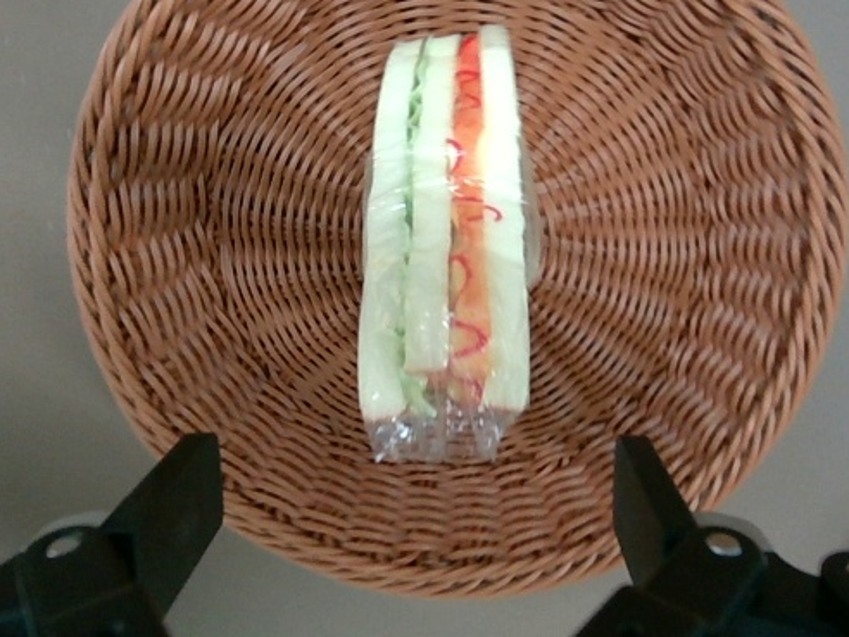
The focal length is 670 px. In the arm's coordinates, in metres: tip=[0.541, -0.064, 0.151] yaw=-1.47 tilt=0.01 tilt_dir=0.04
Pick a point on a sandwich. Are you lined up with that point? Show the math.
Sandwich: at (442, 240)
Spot straight below the gripper: (426, 417)
Error right in the image: about 0.003 m
Error up in the image: about 0.043 m
Image right, in the arm's axes = (cos(yaw), sin(yaw)) = (cos(-1.47), sin(-1.47)) = (0.101, -0.995)
Image up, in the arm's axes = (-sin(yaw), cos(yaw)) = (0.995, 0.101)
Move = error right * image right + error up * image up = 0.003 * (0.101, -0.995) + 0.043 * (0.995, 0.101) = (0.043, 0.001) m
Target = tip + move = (0.541, -0.064) + (0.043, 0.001) = (0.584, -0.063) m
Distance to move = sqrt(0.043^2 + 0.001^2) = 0.043 m
Lined up (within 0.02 m)? 0.043 >= 0.02, so no
